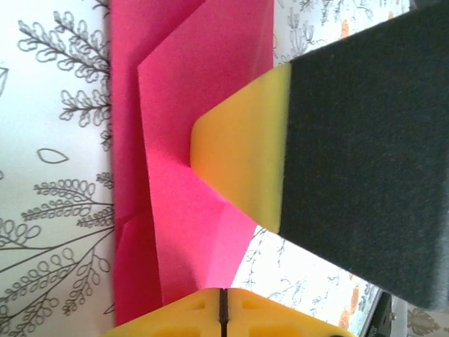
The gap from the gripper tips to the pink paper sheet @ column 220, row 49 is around 8.2 centimetres.
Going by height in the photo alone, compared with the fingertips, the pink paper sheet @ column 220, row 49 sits higher.
